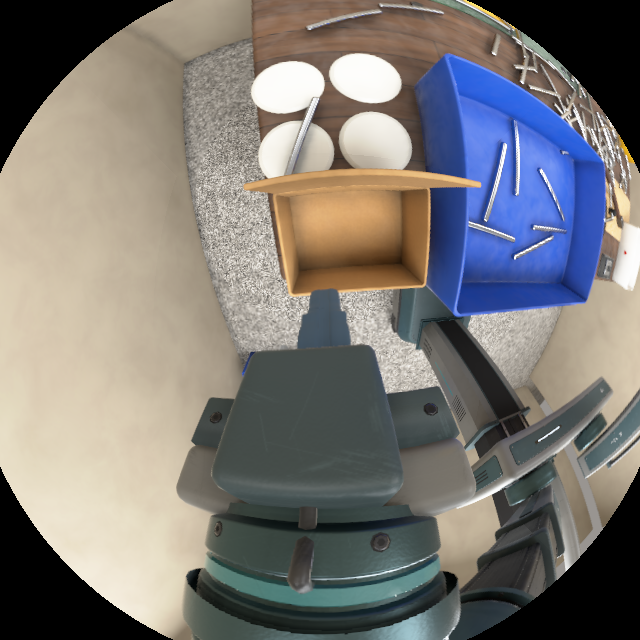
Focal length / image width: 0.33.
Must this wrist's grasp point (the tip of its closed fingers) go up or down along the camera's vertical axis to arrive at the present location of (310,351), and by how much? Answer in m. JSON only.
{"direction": "down", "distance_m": 0.024}

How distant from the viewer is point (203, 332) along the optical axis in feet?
3.491

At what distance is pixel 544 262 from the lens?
1.169ft

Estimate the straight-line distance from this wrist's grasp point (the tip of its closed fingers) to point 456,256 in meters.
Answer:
0.251

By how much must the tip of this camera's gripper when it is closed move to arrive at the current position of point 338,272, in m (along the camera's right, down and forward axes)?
(0.030, -0.071, 0.219)

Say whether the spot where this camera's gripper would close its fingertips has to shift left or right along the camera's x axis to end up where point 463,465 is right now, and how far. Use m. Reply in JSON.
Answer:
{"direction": "right", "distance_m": 0.032}

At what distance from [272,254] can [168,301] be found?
60.3cm

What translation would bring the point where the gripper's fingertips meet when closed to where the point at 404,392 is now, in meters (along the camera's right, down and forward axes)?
(0.023, 0.040, -0.107)

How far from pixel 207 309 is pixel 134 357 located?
1.954ft

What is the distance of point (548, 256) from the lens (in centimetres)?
34.4

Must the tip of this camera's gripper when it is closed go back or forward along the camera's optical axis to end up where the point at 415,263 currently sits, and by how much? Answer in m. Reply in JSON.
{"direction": "forward", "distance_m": 0.162}

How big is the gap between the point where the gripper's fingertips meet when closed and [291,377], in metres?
0.128

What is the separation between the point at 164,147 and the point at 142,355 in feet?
3.211

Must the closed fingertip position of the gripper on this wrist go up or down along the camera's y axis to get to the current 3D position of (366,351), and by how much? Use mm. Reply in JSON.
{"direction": "down", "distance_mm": 24}

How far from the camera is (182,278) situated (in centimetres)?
89.1

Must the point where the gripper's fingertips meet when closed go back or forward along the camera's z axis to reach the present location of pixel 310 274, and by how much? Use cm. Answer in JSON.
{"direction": "forward", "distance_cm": 22.5}

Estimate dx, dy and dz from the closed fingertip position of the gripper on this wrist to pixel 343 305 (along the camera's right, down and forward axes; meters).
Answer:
(0.138, -0.071, 1.108)

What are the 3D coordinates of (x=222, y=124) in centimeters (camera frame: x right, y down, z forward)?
(-52.0, -104.3, 70.1)

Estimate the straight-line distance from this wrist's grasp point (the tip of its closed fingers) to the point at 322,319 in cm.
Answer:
4.6

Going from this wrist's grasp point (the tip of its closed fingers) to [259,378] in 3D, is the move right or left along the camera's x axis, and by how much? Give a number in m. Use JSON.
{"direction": "left", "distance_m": 0.017}
